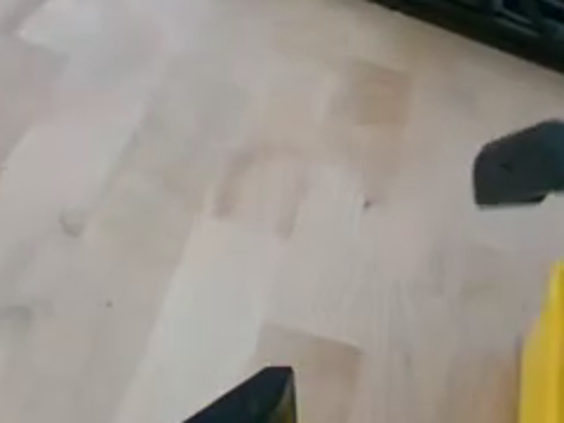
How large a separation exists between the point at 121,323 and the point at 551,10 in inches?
15.70

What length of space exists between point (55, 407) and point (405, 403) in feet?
0.490

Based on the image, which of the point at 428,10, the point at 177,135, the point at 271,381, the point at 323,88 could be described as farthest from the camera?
the point at 428,10

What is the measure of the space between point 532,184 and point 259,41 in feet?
0.993

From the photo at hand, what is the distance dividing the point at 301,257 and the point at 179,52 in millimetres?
156

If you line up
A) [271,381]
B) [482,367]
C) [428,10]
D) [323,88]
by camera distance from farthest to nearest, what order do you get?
[428,10], [323,88], [482,367], [271,381]

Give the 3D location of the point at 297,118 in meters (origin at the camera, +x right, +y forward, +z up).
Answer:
(0.011, 0.450, 0.053)

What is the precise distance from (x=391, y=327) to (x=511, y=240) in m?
0.103

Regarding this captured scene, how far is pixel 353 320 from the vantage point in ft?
1.204

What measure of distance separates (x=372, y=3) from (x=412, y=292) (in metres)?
0.246

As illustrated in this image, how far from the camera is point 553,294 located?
330 millimetres

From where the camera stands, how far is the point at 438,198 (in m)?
0.434

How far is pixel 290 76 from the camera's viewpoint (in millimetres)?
474

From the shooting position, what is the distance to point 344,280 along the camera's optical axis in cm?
38.2

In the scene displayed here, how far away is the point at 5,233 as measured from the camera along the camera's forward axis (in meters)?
0.361

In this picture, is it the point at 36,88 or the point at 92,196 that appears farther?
the point at 36,88

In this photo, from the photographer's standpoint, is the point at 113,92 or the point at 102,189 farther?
the point at 113,92

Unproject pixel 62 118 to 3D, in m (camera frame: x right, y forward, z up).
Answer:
(-0.110, 0.411, 0.047)

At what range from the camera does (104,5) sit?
47.7 centimetres

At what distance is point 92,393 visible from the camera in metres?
0.319

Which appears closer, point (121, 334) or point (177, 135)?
point (121, 334)

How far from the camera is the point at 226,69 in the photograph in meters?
0.464

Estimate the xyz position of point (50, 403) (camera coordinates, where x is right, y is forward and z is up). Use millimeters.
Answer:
(-90, 314, -77)
